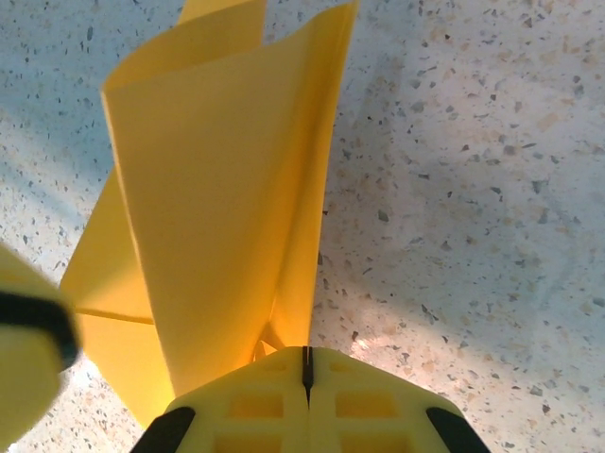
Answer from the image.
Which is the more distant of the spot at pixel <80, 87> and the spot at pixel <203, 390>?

The spot at pixel <80, 87> is further away.

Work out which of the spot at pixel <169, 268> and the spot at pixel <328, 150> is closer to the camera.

Should be the spot at pixel <169, 268>.

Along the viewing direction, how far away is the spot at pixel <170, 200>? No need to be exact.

Somewhere near 3 inches.

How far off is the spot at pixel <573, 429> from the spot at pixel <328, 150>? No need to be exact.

Close to 4 inches.

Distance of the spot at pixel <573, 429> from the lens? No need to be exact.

It's roughly 4 inches from the lens.

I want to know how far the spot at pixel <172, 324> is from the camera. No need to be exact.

I'd say 4 inches.

